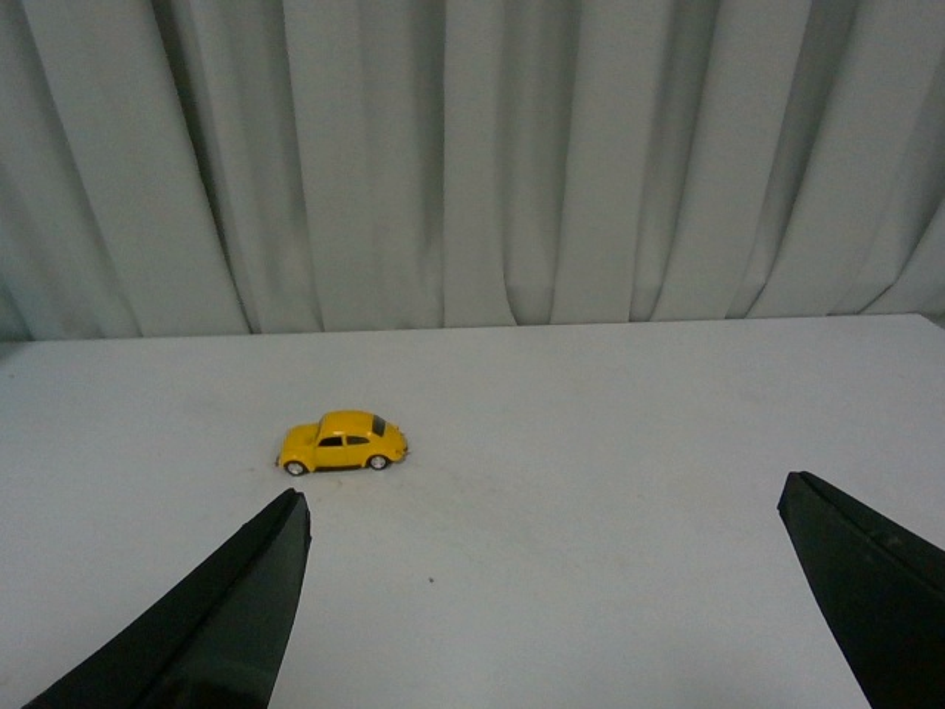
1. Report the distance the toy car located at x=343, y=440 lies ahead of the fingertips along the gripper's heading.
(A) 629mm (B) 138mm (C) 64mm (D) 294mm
D
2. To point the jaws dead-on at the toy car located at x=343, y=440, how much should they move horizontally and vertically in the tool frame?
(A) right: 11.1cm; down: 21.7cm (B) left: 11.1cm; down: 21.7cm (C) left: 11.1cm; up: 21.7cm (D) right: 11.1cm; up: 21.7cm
B
